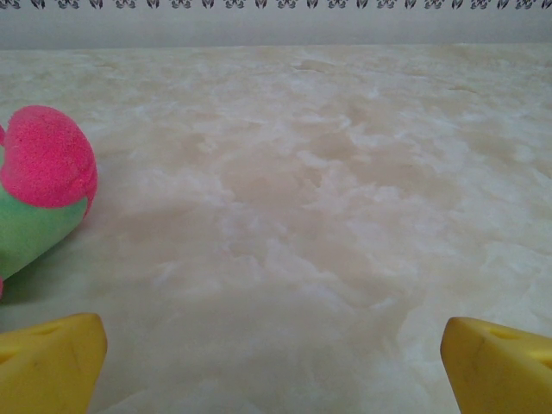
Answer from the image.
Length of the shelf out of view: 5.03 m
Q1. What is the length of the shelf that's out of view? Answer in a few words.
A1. 5.03 m

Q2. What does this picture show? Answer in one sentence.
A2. A pink and green plush object sits at the left of a beige marbled surface, with two yellow gripper fingers in the lower corners and a pale wall with a patterned border behind.

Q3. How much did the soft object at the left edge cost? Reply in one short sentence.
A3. I can't tell its price from the photo.

Q4. what sideways move puts the gripper in line with the pink-and-green plush toy seen at 43,181 (mm)? No need to be exact.
A4. 101 mm to the left.

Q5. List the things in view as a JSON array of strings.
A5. ["pink and green plush object", "two yellow gripper fingers", "beige marbled surface", "white wall with a dark patterned border"]

Q6. How far ahead along the tool axis is the pink-and-green plush toy seen at 43,181 from the TCP (mm)? No need to be exact.
A6. About 68 mm.

